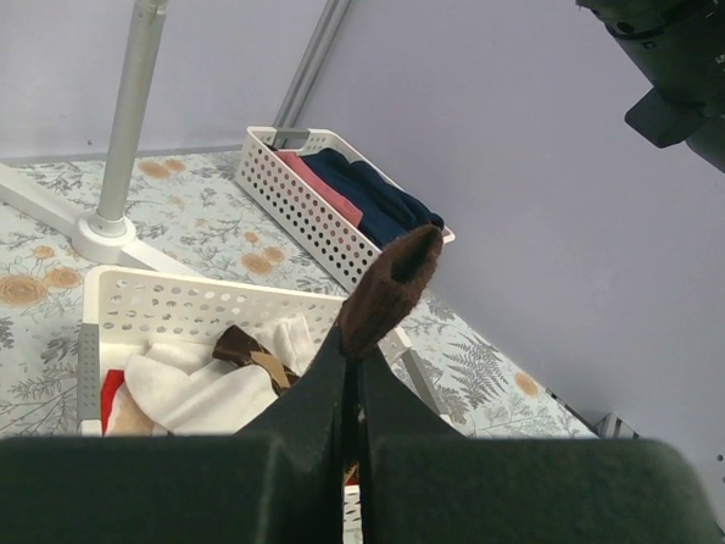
1. Guess how far the spot at pixel <533, 73> is from the lens.
Maybe 0.747 m.
2. How far away does the spot at pixel <608, 409> sit from the point where this was shot?
Looks like 0.804 m.
3. Camera distance of the spot at pixel <562, 417>?
The camera is 0.728 m from the spot at pixel <562, 417>.
4. Could you tell me how far apart the spot at pixel <533, 73> and the spot at pixel <243, 59> really are?
About 0.429 m, straight-line.
5. Depth ordering question: the spot at pixel <208, 414> in front of the spot at pixel <243, 59> relative to the camera? Return a boolean.
True
6. How far into the scene is the spot at pixel <72, 126>, counting from the camera?
About 0.639 m from the camera.
